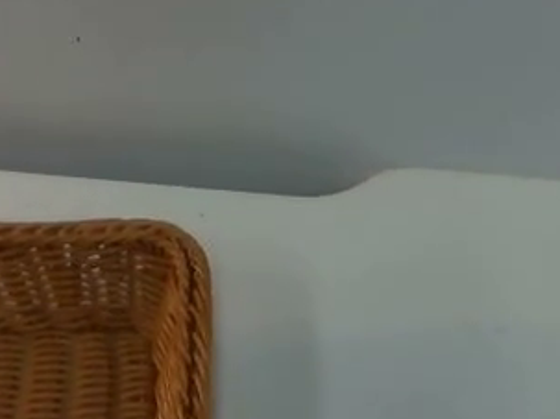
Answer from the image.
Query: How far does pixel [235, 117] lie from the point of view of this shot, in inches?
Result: It's roughly 26.1 inches from the lens.
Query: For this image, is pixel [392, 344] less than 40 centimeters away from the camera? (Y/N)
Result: N
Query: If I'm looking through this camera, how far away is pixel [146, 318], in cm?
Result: Close to 57.7 centimeters.
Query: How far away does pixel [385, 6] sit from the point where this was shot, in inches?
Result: Depth: 22.9 inches.
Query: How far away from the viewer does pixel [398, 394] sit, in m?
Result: About 0.573 meters from the camera.
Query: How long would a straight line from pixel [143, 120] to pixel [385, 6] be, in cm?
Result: Straight line: 17.2 centimeters.
